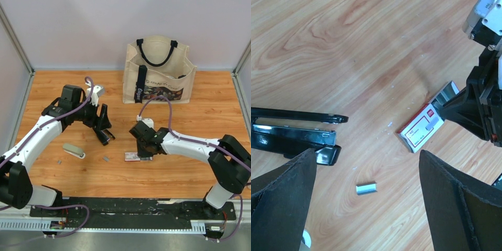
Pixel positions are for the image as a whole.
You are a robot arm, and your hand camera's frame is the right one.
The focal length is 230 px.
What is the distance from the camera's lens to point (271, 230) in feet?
0.255

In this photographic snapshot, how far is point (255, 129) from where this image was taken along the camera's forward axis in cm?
24.1

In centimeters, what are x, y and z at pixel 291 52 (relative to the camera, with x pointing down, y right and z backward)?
(-9.0, -10.5, -27.4)

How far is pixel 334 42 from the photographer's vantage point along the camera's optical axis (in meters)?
0.293

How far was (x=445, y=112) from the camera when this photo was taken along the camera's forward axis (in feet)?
1.045

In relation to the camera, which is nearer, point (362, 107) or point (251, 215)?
point (251, 215)

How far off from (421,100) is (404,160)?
93 millimetres

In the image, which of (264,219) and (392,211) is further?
(392,211)

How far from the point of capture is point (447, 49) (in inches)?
14.13

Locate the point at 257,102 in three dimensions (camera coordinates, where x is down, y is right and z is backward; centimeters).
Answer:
(-2.8, -14.1, -26.2)

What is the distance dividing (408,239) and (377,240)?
0.172ft

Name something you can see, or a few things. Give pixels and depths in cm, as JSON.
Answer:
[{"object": "box", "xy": [420, 128], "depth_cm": 33.2}, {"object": "black stapler", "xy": [269, 131], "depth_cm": 24.7}]

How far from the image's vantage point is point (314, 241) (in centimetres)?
29.3

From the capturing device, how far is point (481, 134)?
287 millimetres

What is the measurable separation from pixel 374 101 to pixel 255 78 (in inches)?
5.99

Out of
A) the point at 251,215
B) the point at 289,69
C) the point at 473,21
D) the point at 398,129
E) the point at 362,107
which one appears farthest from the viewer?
the point at 398,129

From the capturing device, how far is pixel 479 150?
39.2cm

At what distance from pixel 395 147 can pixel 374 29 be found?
0.549 feet
